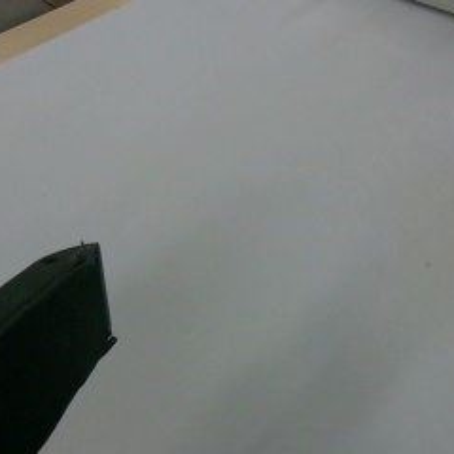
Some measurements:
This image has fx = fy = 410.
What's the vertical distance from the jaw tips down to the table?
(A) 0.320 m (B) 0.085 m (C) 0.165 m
(B)
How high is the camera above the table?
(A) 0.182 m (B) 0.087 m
(A)
